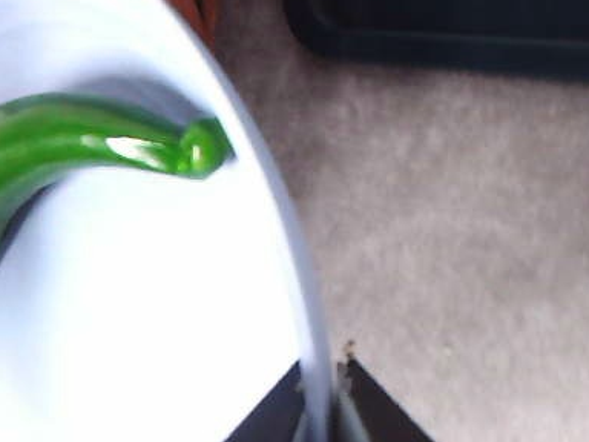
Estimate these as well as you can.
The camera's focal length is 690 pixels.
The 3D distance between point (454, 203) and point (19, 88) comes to 13.7 cm.
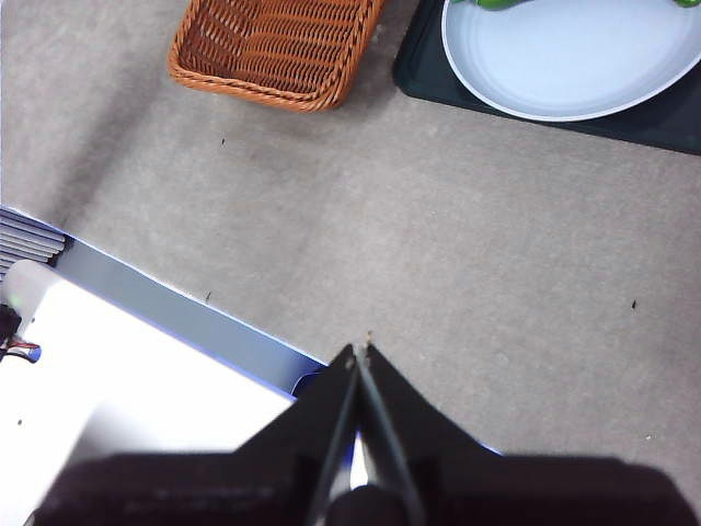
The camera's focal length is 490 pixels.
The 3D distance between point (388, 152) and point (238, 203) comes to 15.3 cm.
